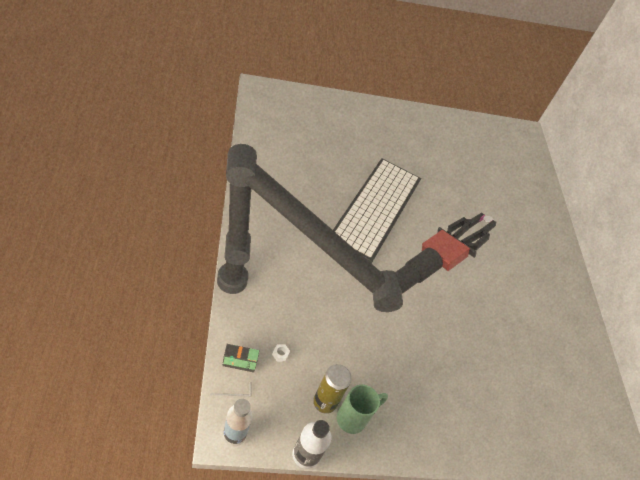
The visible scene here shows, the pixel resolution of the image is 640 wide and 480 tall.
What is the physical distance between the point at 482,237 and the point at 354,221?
451mm

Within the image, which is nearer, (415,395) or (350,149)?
(415,395)

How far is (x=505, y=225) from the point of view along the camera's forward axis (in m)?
1.752

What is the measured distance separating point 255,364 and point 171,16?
275.1cm

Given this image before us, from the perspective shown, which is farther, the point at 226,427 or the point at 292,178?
the point at 292,178

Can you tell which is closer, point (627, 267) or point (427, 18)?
point (627, 267)

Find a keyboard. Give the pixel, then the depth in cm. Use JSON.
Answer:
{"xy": [376, 208], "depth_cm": 166.7}

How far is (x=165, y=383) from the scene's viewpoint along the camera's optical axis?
7.232ft

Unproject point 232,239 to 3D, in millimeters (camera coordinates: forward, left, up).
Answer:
(1297, 183, 1)

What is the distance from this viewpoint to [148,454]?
6.719 feet

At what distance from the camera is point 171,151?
287.4 centimetres

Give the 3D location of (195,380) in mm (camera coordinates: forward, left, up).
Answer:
(2233, 449, -506)

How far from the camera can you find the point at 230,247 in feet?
4.315

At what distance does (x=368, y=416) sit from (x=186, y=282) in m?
1.410

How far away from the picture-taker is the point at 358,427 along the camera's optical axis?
1.264 metres

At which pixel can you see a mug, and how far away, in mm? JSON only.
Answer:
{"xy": [362, 404], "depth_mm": 1310}

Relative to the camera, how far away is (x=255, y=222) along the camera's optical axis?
1.577 meters

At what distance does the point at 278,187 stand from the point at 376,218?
561mm

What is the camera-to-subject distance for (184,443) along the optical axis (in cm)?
209.3
